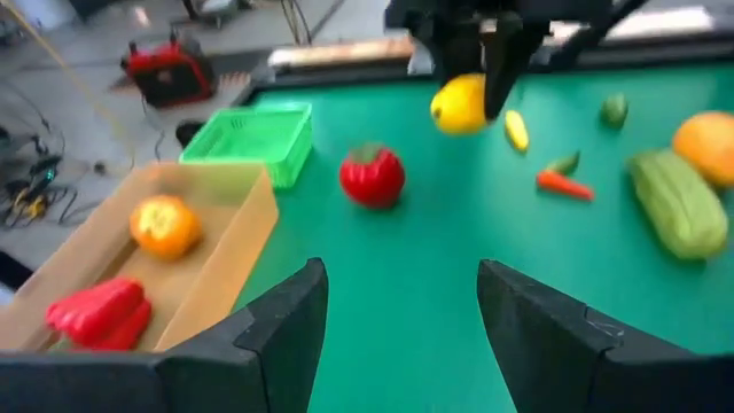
<question>If you stuck a marker halfway between the red pepper seen at (x=100, y=310) and the red tomato seen at (x=371, y=171), which side of the marker would the red tomato seen at (x=371, y=171) be on, right or left?</question>
<answer>right</answer>
<question>Which way should a wrist camera swing, left or right, to re-center its view from the yellow lemon to the red pepper seen at (x=100, y=310)?</question>
<answer>left</answer>
<question>Approaching the orange fruit seen at (x=704, y=135) to sweep it over to the red tomato seen at (x=371, y=171): come at it from the right or left, in camera terms?</question>
<answer>right</answer>
<question>Tapping the yellow lemon on its left side as the camera sees it: will that move the yellow lemon away from the orange fruit seen at (x=704, y=135)?</question>
<answer>no</answer>
<question>In standard image coordinates, where y grows downward, which of the red tomato seen at (x=371, y=171) or the yellow lemon has the larger y value?</question>
<answer>the red tomato</answer>
